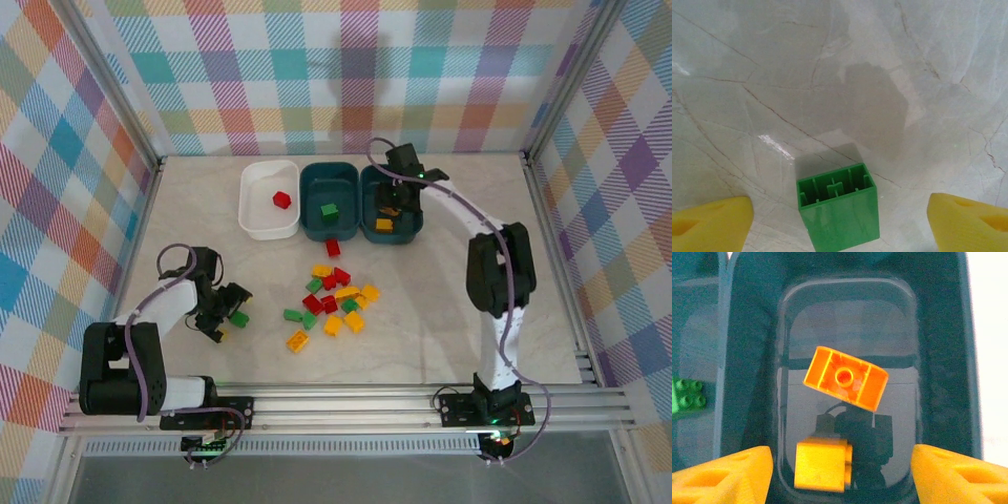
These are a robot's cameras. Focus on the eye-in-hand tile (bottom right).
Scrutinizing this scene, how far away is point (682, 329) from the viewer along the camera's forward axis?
0.221m

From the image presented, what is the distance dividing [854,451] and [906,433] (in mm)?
49

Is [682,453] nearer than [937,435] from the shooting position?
No

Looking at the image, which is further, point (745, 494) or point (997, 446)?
point (997, 446)

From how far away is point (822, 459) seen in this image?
15.7 cm

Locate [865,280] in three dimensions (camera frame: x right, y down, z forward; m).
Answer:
(0.028, -0.096, 0.199)

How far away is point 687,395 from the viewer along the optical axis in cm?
18.9

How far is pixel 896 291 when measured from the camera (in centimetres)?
19.6

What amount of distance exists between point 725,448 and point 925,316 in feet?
0.616

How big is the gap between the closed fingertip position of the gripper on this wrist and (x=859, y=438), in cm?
10.0

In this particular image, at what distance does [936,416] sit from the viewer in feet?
0.536

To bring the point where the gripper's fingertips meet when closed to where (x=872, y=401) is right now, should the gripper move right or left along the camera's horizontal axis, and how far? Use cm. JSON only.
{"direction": "right", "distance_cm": 2.5}

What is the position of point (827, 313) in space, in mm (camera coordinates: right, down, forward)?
(-10, -65, 206)

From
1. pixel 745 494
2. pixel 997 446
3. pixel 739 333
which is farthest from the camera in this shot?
pixel 997 446

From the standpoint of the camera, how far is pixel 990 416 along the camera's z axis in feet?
0.590

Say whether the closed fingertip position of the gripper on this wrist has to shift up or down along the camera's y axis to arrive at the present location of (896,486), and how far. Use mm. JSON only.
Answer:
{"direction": "down", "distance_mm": 60}

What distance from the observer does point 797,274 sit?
0.192 meters

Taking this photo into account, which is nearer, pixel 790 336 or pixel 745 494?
pixel 745 494

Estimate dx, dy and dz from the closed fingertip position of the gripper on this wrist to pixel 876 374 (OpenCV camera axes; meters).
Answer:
(0.028, -0.038, 0.064)

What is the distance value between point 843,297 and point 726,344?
0.119 meters

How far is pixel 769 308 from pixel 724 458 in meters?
0.151

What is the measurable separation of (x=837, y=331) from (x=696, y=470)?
163 mm

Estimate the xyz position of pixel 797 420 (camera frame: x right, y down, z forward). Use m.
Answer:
(-0.038, 0.040, 0.199)

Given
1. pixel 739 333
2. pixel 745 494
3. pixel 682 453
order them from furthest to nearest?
pixel 682 453 > pixel 739 333 > pixel 745 494

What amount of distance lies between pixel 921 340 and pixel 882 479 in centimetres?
13.0

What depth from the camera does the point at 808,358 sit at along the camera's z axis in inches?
8.00

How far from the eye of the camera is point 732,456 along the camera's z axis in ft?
0.258
